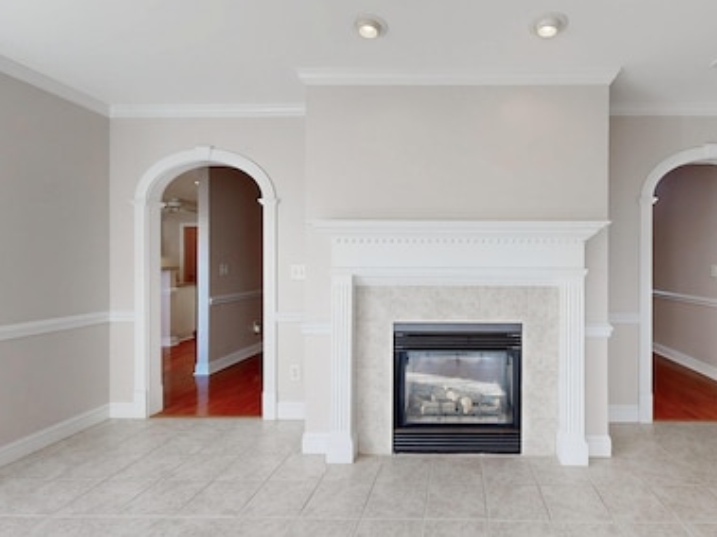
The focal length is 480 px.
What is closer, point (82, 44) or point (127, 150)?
point (82, 44)

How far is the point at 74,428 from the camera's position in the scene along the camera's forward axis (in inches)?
163

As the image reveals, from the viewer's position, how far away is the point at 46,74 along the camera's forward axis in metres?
3.84

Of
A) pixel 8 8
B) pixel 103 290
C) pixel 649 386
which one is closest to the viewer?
pixel 8 8

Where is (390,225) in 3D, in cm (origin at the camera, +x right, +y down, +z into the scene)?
(24, -27, 311)

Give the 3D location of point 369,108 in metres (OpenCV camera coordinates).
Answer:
(0.11, -1.09, 3.31)

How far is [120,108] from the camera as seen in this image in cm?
442

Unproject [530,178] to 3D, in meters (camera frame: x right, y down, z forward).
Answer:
(1.17, -0.60, 3.08)

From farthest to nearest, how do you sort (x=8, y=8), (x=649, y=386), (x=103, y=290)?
(x=103, y=290) > (x=649, y=386) > (x=8, y=8)

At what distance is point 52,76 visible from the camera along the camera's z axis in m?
3.86

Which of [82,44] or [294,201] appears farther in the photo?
[294,201]

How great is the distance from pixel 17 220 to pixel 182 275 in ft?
17.7

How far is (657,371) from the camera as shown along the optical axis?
5033 millimetres

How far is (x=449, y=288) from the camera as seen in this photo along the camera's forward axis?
320 centimetres

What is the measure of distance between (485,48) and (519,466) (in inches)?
102

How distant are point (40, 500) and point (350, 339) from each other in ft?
6.03

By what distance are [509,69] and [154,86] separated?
2598 mm

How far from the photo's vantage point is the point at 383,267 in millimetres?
3218

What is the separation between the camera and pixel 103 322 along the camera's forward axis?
445 centimetres

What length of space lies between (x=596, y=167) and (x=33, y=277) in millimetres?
3903

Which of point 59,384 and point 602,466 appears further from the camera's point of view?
point 59,384

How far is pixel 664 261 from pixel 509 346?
393 cm

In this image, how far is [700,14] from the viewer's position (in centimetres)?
219
